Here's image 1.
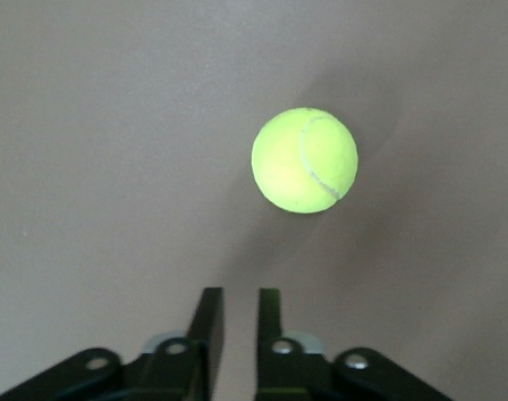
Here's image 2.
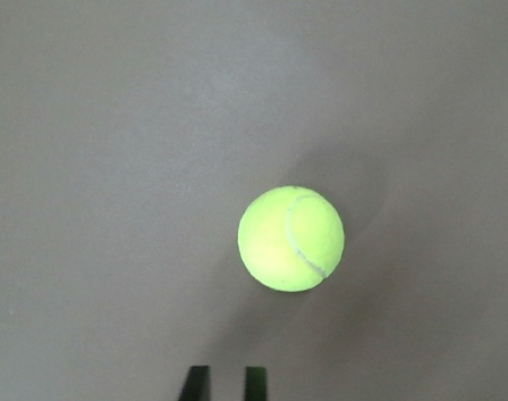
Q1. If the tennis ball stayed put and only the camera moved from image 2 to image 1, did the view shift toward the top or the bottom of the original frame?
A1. the bottom

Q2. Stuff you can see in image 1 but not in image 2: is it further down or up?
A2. down

